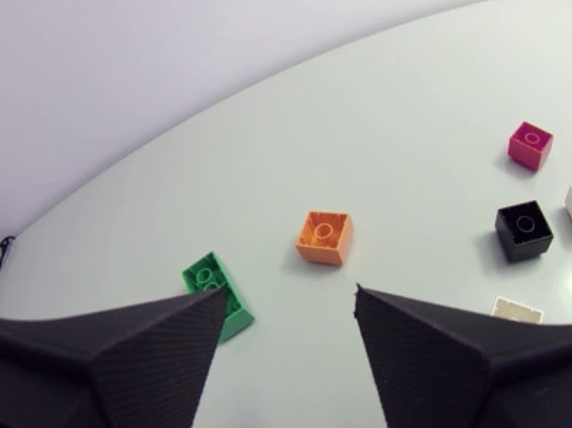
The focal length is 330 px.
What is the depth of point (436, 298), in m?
0.188
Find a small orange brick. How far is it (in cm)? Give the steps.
Position in the image: (324, 240)
Edges: (321, 263), (327, 212)
Size in the image = √((327 − 321)² + (263 − 212)²) = 51 px
Physical size ≈ 3.7 cm
Depth = focal length × physical size ÷ size in the image = 330 × 3.7 ÷ 51 = 23.9 cm
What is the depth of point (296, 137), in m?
0.354
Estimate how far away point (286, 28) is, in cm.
46.4
